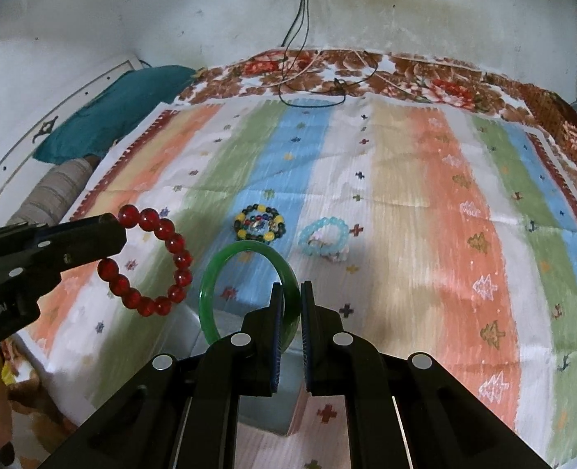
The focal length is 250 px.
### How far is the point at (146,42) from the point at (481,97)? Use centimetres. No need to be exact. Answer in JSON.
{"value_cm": 144}

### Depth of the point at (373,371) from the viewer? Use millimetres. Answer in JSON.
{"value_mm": 63}

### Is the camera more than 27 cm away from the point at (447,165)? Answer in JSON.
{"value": true}

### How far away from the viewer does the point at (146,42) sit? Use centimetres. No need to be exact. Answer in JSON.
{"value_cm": 83}

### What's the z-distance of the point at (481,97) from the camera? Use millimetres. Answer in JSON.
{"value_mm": 537}

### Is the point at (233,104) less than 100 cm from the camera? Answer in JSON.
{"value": true}

